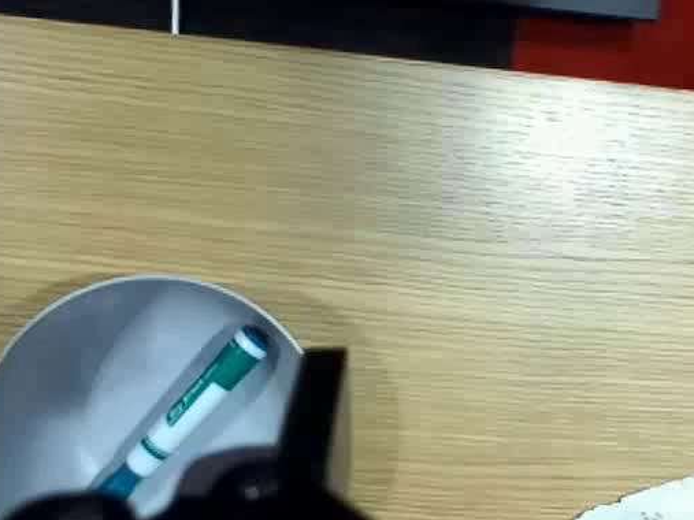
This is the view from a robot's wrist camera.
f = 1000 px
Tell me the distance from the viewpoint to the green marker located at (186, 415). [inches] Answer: Approximately 22 in.
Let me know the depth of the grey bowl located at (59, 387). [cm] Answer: Around 55 cm.
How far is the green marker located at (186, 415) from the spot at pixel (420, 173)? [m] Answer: Roughly 0.19 m.
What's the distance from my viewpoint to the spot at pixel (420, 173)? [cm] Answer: Approximately 57 cm.
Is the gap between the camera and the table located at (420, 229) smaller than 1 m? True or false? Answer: true
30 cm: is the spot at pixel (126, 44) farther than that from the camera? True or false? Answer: true
